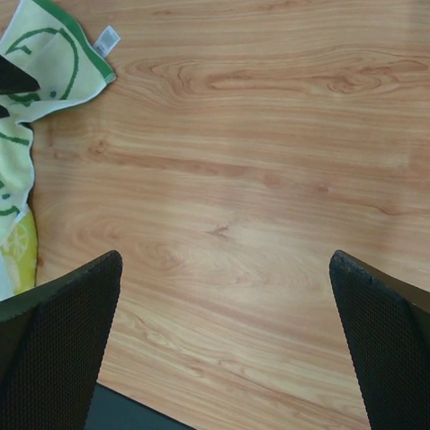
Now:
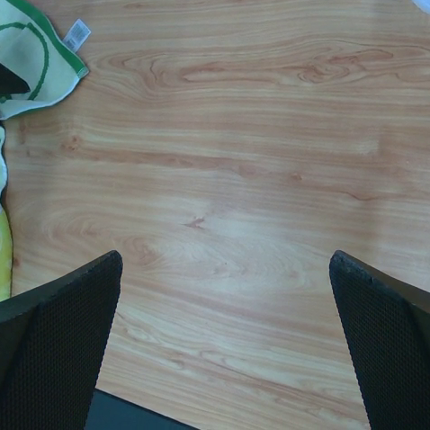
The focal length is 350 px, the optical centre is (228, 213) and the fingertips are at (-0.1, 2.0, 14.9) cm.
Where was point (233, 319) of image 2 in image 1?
[253, 330]
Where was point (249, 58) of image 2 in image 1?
[278, 66]
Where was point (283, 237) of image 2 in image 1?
[308, 249]
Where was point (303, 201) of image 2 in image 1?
[329, 213]
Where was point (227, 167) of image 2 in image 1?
[252, 176]
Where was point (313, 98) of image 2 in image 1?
[342, 109]
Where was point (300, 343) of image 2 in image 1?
[321, 357]
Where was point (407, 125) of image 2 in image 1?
out of view
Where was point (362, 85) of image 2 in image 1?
[395, 97]
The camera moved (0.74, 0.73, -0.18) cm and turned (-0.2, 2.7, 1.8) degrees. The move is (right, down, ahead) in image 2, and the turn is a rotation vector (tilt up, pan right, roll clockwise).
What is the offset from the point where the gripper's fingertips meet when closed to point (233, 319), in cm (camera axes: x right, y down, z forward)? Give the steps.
Match in image 1: (253, 330)
Lens distortion: small
With the camera's turn undone = (253, 330) rotated by (0.2, -2.7, -1.8) degrees = (240, 328)
Parallax in y = 328 - 319 = 9 px, too small to triangulate
Estimated depth ≈ 33.8 cm
Right of the camera = (x - centre x) × depth / focal length = (233 - 228) × 33.8 / 350 = 0.5 cm
Down from the camera = (y - centre y) × depth / focal length = (319 - 213) × 33.8 / 350 = 10.2 cm
Offset = (right, down, depth) - fingertips = (0.5, 10.2, 33.8) - (-0.1, 2.0, 14.9) = (0.6, 8.2, 18.9) cm
Would closing now pinch that exact spot? no
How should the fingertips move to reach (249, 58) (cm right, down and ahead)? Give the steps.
Match in image 1: (278, 66)
Lens distortion: small
With the camera's turn undone = (278, 66) rotated by (0.2, -2.7, -1.8) degrees = (257, 64)
Parallax in x = 257 - 249 = 8 px, too small to triangulate
Estimated depth ≈ 34.9 cm
Right of the camera ≈ 2.2 cm
Down from the camera ≈ -15.6 cm
Offset = (right, down, depth) - fingertips = (2.2, -15.6, 34.9) - (-0.1, 2.0, 14.9) = (2.3, -17.6, 20.0) cm
Would closing now pinch that exact spot? no
